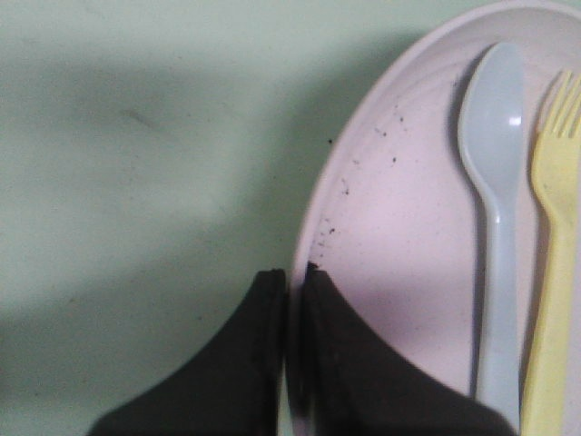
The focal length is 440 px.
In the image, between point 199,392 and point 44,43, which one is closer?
point 199,392

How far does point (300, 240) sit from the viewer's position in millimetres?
121

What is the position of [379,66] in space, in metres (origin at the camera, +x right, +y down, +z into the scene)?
(0.039, -0.058, 0.196)

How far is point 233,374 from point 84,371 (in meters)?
0.087

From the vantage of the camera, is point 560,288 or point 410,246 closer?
point 410,246

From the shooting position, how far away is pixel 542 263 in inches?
7.79

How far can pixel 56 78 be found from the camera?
0.145m

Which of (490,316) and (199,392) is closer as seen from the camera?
(199,392)

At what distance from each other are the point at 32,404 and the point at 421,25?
21.1 centimetres

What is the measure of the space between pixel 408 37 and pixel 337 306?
0.151m

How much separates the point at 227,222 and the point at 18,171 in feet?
0.217

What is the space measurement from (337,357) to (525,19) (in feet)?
0.474

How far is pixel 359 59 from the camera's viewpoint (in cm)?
19.3

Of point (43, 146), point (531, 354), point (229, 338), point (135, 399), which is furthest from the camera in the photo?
point (531, 354)

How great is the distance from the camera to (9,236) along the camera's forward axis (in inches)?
5.23

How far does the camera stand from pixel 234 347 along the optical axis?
80 millimetres

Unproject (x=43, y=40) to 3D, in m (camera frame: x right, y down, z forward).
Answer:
(-0.080, -0.051, 0.145)

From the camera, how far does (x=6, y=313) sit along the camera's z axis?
5.09 inches

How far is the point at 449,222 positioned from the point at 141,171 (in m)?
0.116

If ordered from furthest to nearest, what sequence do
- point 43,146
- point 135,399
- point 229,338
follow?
1. point 43,146
2. point 229,338
3. point 135,399

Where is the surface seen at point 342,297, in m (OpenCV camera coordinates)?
(0.012, 0.024, 0.105)

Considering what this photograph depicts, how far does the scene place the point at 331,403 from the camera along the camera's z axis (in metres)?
0.070

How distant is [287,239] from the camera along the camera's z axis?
6.56 inches
